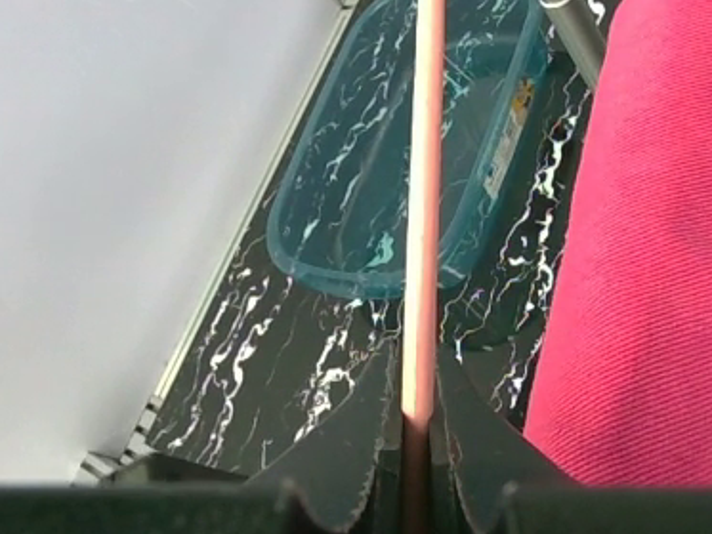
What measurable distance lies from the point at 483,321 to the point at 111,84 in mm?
531

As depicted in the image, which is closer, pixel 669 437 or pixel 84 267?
pixel 669 437

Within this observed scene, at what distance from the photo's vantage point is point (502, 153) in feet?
2.27

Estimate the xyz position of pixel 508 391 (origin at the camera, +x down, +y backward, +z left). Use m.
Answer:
(0.107, -0.632, -0.131)

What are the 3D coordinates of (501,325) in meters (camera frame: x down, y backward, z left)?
(0.052, -0.665, -0.131)

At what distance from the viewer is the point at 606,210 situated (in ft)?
0.66

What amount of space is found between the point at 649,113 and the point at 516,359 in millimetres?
453

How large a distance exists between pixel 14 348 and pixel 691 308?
2.768 ft

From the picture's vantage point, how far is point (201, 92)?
3.236ft

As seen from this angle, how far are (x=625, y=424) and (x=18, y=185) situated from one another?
2.679ft

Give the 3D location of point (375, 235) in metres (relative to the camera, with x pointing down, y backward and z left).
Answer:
(-0.034, -0.811, -0.022)

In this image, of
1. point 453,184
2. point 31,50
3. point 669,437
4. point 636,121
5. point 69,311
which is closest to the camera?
point 669,437

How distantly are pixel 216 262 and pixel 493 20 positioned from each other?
0.45 meters

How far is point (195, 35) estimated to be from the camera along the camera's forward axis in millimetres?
965

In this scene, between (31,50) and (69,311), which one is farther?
(69,311)

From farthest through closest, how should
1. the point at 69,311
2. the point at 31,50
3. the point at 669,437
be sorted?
the point at 69,311, the point at 31,50, the point at 669,437

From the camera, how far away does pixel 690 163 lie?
7.90 inches

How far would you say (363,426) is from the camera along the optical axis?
0.10 metres

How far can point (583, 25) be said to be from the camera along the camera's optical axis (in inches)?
17.64

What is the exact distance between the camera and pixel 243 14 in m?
1.01

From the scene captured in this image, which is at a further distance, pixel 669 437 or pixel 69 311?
pixel 69 311

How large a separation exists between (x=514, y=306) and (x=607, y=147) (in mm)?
462

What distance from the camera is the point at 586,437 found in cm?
17.0
